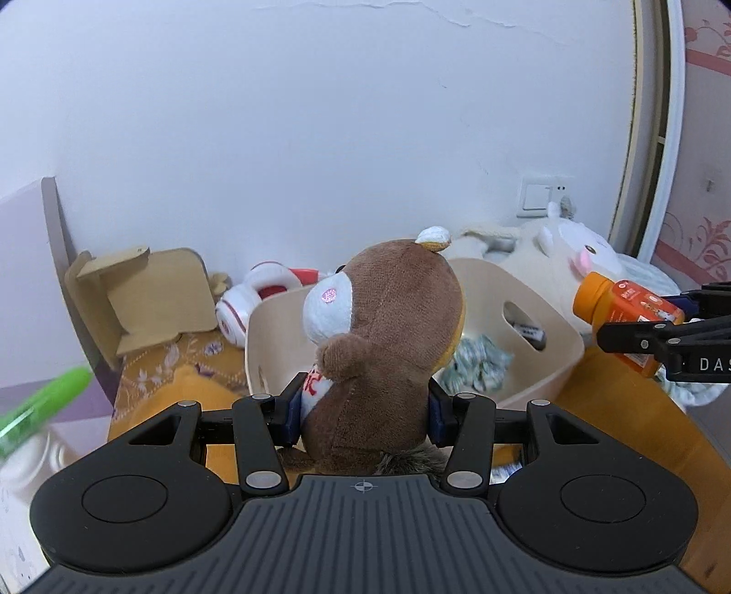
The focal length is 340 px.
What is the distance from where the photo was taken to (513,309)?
382 millimetres

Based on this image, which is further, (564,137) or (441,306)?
(564,137)

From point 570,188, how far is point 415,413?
0.731m

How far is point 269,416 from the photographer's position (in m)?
0.100

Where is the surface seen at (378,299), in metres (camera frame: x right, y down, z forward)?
(0.004, 0.000, 0.109)

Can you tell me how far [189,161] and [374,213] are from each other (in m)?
0.290

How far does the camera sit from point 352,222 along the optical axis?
1.705 feet

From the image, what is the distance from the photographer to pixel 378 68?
1.306 feet

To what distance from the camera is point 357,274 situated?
0.115 m

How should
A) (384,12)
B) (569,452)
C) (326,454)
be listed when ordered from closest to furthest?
(569,452) < (326,454) < (384,12)

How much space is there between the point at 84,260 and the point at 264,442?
489 mm

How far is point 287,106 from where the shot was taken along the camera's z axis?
39.4cm

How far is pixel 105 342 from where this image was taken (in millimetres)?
393

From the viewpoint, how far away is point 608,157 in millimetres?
609

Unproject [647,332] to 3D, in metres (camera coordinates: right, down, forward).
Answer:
(0.163, 0.019, 0.147)

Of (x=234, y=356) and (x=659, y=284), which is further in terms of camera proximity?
(x=659, y=284)

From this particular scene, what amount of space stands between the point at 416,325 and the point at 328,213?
42.0 centimetres

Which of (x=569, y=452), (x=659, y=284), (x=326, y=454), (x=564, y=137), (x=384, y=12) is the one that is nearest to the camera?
(x=569, y=452)

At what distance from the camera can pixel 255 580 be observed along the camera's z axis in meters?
0.035

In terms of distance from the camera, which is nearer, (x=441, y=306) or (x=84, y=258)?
(x=441, y=306)

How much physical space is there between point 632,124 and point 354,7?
72.4 cm

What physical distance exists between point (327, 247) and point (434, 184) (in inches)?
7.95

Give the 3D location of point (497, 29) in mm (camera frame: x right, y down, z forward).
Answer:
(215, -443, 395)
